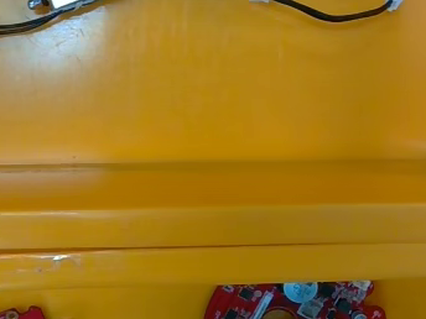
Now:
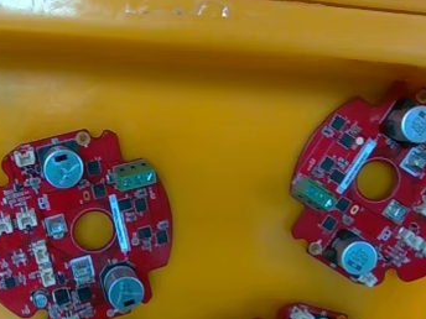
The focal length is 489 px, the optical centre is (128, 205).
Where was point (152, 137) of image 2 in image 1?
[73, 306]
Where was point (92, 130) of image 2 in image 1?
[19, 307]
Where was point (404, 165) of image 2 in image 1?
[300, 312]
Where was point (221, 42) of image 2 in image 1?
[80, 285]
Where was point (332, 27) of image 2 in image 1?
[171, 266]
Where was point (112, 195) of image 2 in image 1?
out of view
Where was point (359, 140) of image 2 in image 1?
[257, 293]
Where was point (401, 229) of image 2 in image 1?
out of view
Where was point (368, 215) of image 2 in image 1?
out of view
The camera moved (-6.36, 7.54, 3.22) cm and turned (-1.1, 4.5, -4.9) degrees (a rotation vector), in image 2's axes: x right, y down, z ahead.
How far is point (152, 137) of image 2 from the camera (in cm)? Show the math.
Same point in image 1: (73, 306)
Lens distortion: small
With the camera's turn undone = (73, 306) rotated by (1.1, -4.5, 4.9) degrees = (26, 291)
Shift in y = 291 − 137 = 154 px
Pixels from centre = 291 − 205 = 86 px
Depth = (focal length × move down − pixels from centre × move ahead) / shift = (489 × 7.54 − 86 × 3.22) / 154 = (3687.06 − 276.92) / 154 = 3410.14 / 154 = 22.1 cm
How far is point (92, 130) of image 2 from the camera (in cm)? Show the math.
Same point in image 1: (19, 307)
Lens distortion: small
With the camera's turn undone = (19, 307) rotated by (1.1, -4.5, 4.9) degrees = (-30, 288)
Shift in y = 288 − 130 = 158 px
Pixels from centre = 288 − 205 = 83 px
Depth = (focal length × move down − pixels from centre × move ahead) / shift = (489 × 7.54 − 83 × 3.22) / 158 = (3687.06 − 267.26) / 158 = 3419.8 / 158 = 21.6 cm
